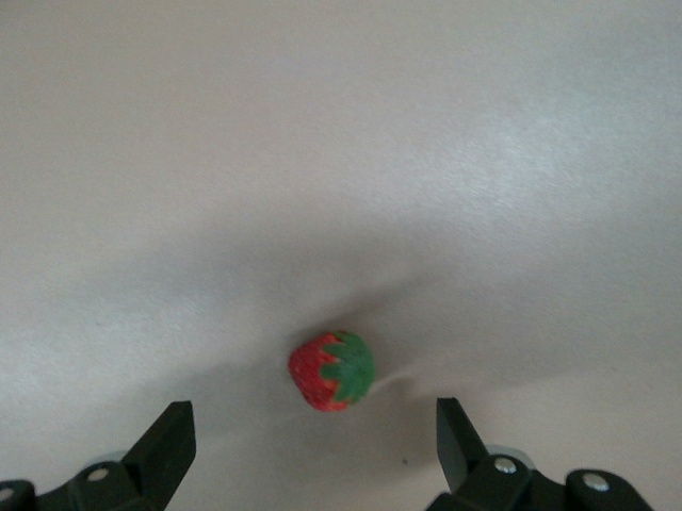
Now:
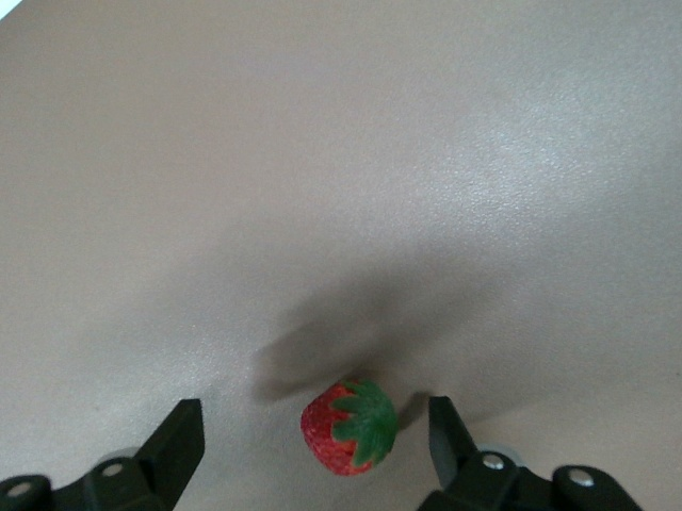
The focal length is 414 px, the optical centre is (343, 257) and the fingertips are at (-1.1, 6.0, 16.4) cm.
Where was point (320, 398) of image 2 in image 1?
[310, 342]
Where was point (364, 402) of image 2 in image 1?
[350, 351]
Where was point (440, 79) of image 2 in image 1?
[464, 77]
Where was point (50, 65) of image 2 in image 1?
out of view
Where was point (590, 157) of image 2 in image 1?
[581, 172]
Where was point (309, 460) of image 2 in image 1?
[292, 394]
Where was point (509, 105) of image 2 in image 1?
[521, 113]
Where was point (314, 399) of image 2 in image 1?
[304, 343]
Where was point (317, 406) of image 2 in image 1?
[306, 349]
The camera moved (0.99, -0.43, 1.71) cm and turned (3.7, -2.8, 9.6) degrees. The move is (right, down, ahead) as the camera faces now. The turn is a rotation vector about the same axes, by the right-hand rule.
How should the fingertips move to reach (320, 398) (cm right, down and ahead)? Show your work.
Same point in image 1: (310, 342)
Lens distortion: small
Without the rotation = (310, 342) rotated by (-3.7, 2.8, -9.6) degrees = (347, 373)
Parallax in x = 347 - 320 = 27 px
Pixels from centre = 347 - 343 = 4 px
Depth = (focal length · move right - pixels from centre · move ahead) / parallax = (414 · 0.99 - 4 · 1.71) / 27 = (409.86 - 6.84) / 27 = 403.02 / 27 = 14.9 cm
Right of the camera = (x - centre x) · depth / focal length = (320 - 343) · 14.9 / 414 = -0.8 cm
Down from the camera = (y - centre y) · depth / focal length = (398 - 257) · 14.9 / 414 = 5.1 cm
Offset = (right, down, depth) - fingertips = (-0.8, 5.1, 14.9) - (-1.1, 6.0, 16.4) = (0.3, -0.9, -1.5) cm
Between the fingers? maybe
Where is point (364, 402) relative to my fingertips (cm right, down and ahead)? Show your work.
Same point in image 1: (350, 351)
Lens distortion: small
Without the rotation = (350, 351) rotated by (-3.7, 2.8, -9.6) degrees = (389, 376)
Parallax in y = 376 - 402 = -26 px
Pixels from centre = 376 - 257 = 119 px
Depth = (focal length · move down - pixels from centre · move ahead) / parallax = (414 · (-0.43) - 119 · 1.71) / (-26) = (-178.02 - 203.49) / (-26) = -381.51 / (-26) = 14.7 cm
Right of the camera = (x - centre x) · depth / focal length = (364 - 343) · 14.7 / 414 = 0.7 cm
Down from the camera = (y - centre y) · depth / focal length = (402 - 257) · 14.7 / 414 = 5.1 cm
Offset = (right, down, depth) - fingertips = (0.7, 5.1, 14.7) - (-1.1, 6.0, 16.4) = (1.8, -0.9, -1.7) cm
Between the fingers? yes
